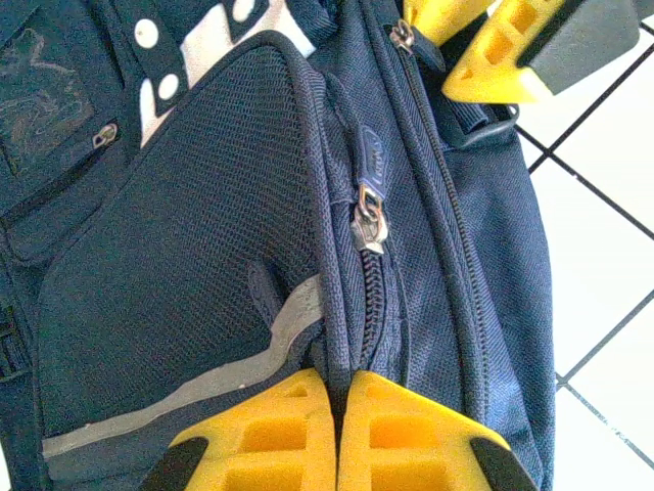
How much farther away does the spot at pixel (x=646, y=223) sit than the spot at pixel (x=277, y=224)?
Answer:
~125 mm.
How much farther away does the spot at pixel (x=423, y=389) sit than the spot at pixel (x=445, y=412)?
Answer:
~36 mm.
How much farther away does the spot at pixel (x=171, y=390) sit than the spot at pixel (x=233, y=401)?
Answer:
~30 mm.
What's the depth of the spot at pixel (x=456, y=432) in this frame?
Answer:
~65 mm.
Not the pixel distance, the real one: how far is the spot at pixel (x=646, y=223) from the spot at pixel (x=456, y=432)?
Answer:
~250 mm.
